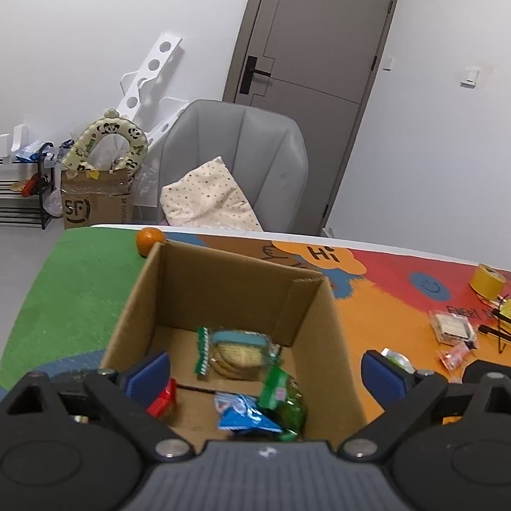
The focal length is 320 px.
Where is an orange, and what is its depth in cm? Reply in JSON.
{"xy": [143, 241], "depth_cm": 41.4}
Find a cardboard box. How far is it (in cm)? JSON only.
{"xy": [93, 196], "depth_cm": 147.0}
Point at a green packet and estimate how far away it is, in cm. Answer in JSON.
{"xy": [280, 401], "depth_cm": 22.9}
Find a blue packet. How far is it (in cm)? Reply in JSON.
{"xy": [239, 412], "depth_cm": 22.6}
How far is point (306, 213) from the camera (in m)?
2.22
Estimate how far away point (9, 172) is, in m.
1.47
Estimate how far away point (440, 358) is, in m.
0.38
